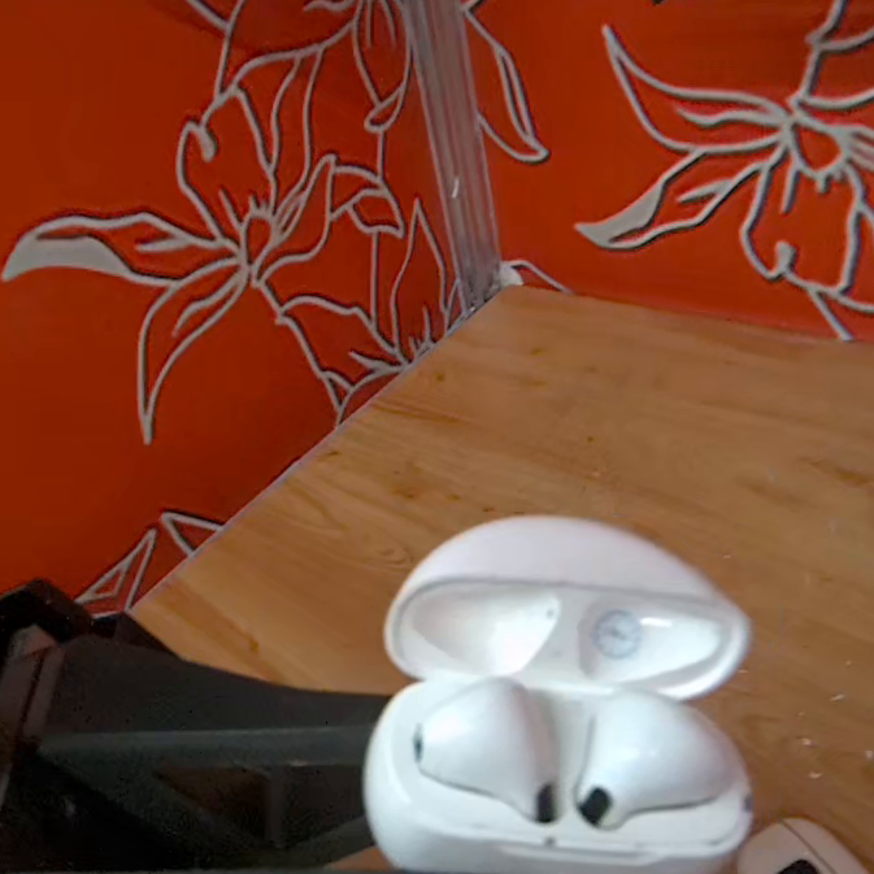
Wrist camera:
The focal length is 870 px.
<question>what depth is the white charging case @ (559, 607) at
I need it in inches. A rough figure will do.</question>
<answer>5 in.</answer>
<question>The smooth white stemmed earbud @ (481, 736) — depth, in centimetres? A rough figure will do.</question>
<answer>Estimated at 11 cm.</answer>
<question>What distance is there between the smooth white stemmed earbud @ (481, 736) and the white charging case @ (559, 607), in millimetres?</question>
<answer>Around 19 mm, point to point.</answer>
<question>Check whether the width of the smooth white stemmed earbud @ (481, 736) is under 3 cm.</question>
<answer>Yes.</answer>
